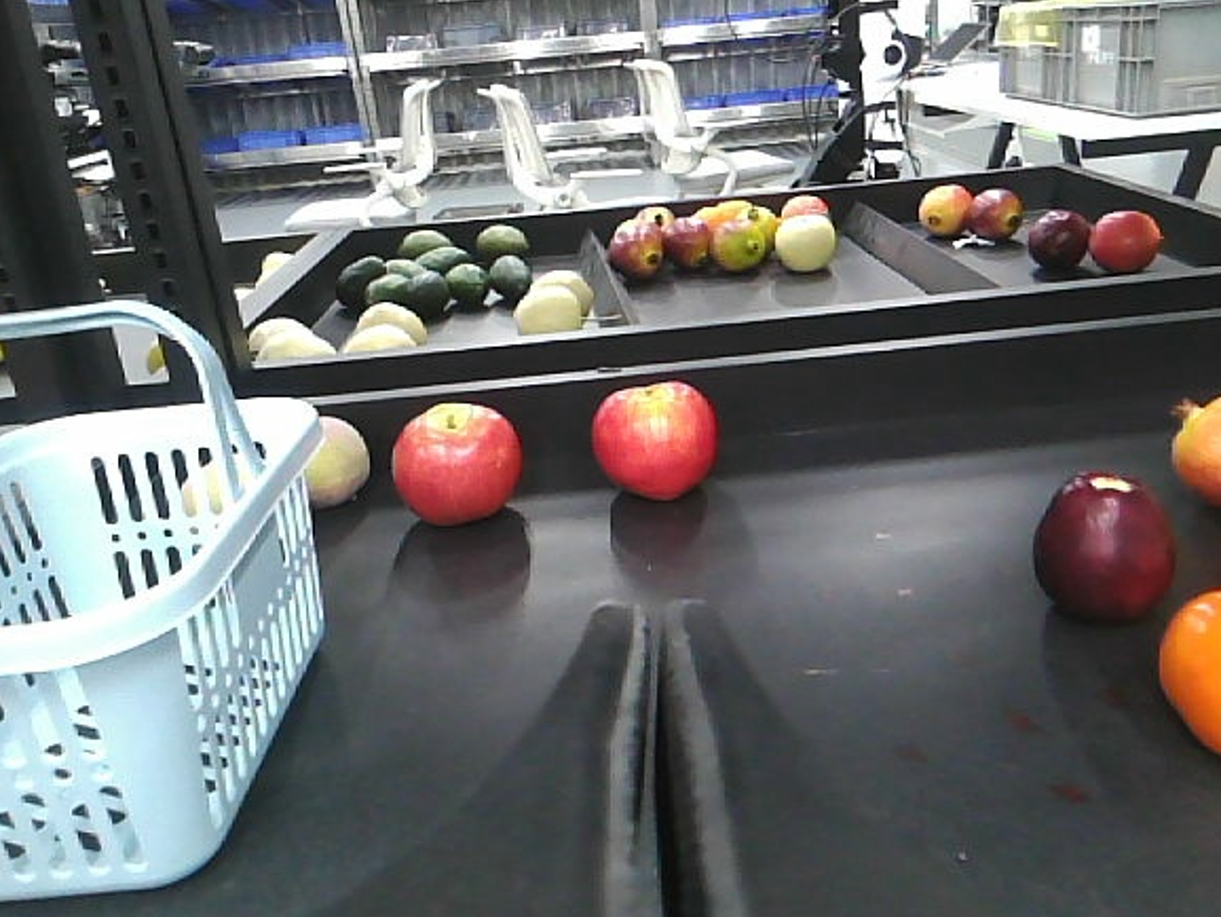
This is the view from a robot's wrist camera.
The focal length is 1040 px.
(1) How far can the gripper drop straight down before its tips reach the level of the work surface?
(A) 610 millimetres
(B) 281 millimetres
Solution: B
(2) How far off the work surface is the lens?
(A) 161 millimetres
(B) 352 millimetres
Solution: B
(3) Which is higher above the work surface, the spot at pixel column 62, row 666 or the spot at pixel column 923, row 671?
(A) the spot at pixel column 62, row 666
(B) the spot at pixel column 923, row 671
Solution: A
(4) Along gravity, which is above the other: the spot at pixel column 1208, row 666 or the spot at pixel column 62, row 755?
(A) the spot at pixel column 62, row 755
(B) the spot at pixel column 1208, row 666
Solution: A
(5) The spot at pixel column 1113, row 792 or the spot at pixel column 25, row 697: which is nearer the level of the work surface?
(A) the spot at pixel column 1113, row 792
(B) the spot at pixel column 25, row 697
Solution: A
